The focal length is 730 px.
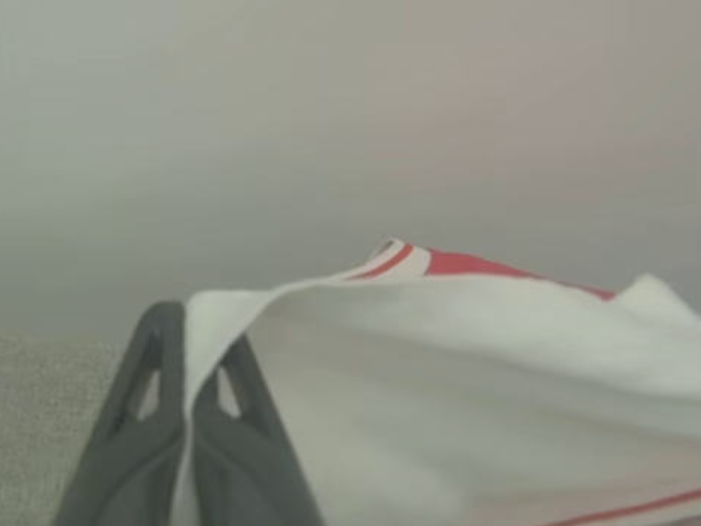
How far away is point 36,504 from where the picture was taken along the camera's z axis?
0.566 feet

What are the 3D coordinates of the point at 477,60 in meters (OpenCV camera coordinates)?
(0.057, -0.095, 0.357)

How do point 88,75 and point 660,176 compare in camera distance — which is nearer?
point 88,75

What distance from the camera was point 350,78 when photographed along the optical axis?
355mm

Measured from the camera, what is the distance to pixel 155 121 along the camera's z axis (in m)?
0.36

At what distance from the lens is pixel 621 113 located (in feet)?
1.26

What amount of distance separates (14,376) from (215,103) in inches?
7.61

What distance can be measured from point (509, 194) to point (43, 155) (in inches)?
9.67

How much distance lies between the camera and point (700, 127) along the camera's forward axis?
0.40m

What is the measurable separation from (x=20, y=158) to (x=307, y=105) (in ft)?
0.49

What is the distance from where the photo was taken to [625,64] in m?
0.37

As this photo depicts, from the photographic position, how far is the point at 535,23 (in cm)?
34.9

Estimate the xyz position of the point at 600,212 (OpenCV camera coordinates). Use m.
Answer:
(0.131, -0.028, 0.422)

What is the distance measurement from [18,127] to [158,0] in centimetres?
9.9

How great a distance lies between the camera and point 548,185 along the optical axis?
408mm

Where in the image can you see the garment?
(533, 414)
